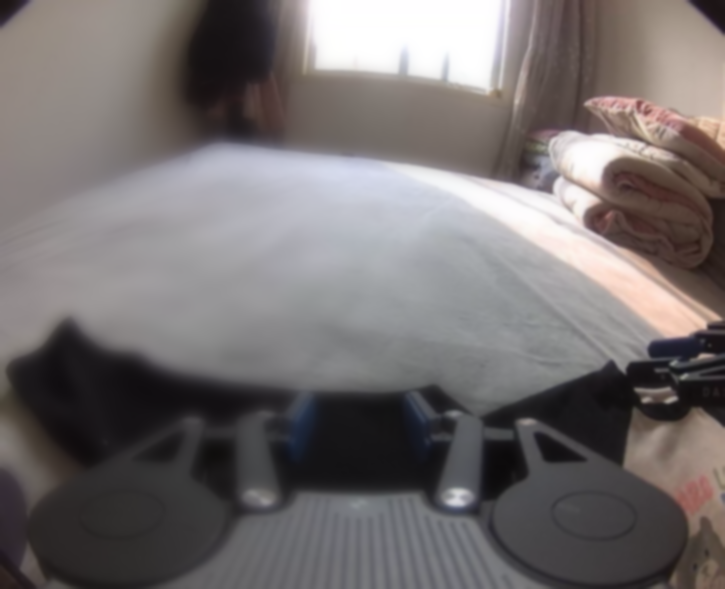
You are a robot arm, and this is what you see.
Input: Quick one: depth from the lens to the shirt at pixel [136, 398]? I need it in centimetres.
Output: 18.4cm
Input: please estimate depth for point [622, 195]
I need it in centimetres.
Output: 66.4cm
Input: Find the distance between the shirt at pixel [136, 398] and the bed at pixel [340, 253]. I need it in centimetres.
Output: 29.2cm
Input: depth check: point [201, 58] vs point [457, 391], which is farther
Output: point [201, 58]
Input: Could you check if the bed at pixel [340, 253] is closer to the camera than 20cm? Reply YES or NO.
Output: NO
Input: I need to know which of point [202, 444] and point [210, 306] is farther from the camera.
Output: point [210, 306]
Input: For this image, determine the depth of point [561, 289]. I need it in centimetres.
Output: 40.6cm
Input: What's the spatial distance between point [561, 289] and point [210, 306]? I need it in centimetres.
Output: 43.3cm
